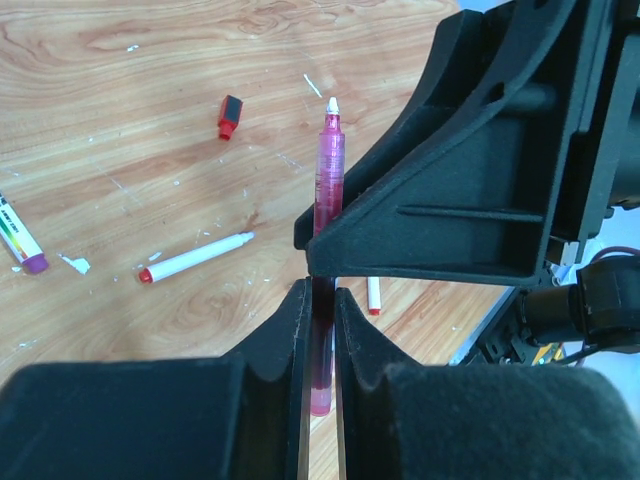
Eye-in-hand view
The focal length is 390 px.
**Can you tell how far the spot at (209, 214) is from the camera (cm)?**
27.5 cm

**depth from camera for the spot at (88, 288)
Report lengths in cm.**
22.2 cm

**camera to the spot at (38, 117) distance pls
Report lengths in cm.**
22.9 cm

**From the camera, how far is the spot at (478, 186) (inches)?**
5.3 in

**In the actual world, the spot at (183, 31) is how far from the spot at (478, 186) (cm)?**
27.6 cm

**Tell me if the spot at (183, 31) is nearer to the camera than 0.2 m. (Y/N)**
N

